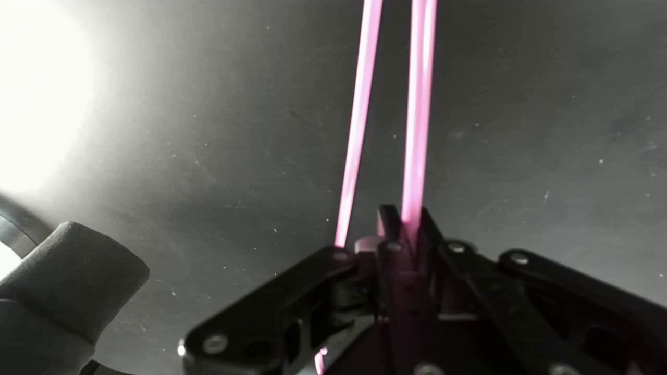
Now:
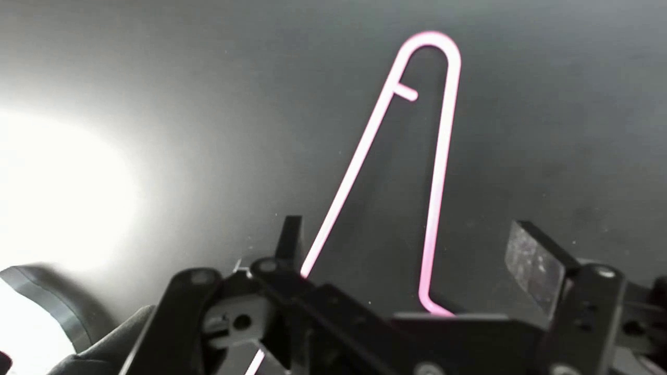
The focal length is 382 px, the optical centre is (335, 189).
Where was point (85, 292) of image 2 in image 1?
[6, 198]
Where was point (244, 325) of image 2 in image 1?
on the gripper
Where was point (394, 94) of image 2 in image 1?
out of view
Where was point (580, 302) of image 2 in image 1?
on the gripper
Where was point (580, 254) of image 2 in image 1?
[602, 179]
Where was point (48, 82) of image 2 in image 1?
out of view
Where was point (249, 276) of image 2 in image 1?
on the gripper
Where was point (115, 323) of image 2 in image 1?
[53, 228]
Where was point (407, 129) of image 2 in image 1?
out of view
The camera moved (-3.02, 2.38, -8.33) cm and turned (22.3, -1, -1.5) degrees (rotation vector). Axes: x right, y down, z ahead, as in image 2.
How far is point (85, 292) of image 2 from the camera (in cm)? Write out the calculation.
In image 1: (6, 198)
Lens distortion: small
Without the rotation = (6, 198) rotated by (-22.3, 1, 1.5) degrees = (-12, 345)
Shift in x = -12 - 85 = -97 px
Pixels from centre = -12 - 335 = -347 px
Depth = (focal length * move right - pixels from centre * move ahead) / shift = (382 * (-3.02) - (-347) * (-8.33)) / (-97) = (-1153.64 - 2890.51) / (-97) = -4044.15 / (-97) = 41.7 cm
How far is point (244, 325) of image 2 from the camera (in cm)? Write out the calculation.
In image 1: it moves with the camera, so can't triangulate
Depth ≈ 11.5 cm
